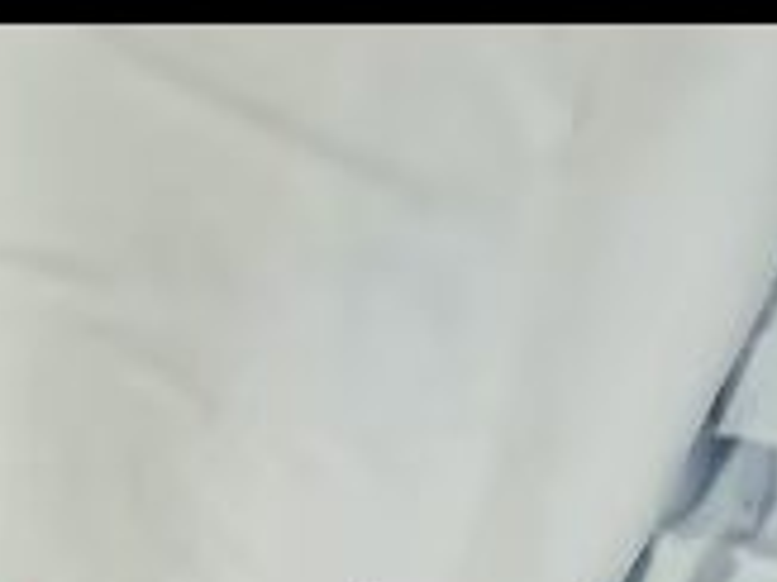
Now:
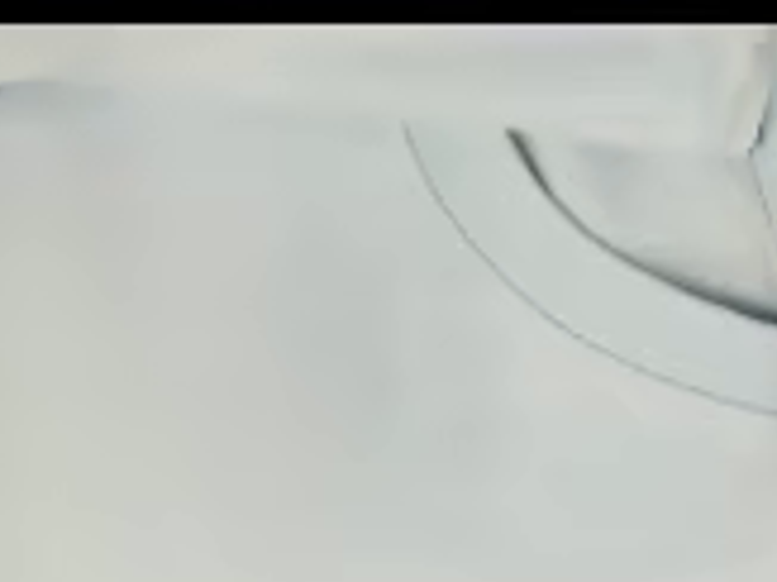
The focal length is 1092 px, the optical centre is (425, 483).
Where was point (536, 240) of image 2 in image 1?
out of view
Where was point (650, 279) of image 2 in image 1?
out of view
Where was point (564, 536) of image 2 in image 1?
out of view
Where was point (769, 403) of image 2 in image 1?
out of view
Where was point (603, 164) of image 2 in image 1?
out of view
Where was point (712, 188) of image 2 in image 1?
out of view
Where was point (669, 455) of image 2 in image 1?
out of view
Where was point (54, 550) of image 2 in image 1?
out of view
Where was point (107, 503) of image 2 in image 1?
out of view
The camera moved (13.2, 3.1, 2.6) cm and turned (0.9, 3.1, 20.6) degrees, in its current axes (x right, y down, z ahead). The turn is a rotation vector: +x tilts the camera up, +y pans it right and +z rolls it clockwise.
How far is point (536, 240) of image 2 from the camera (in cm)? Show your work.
Match in image 1: out of view, so can't triangulate
Estimated depth ≈ 25.6 cm
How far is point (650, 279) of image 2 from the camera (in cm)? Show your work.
Match in image 1: out of view, so can't triangulate
Estimated depth ≈ 25.1 cm
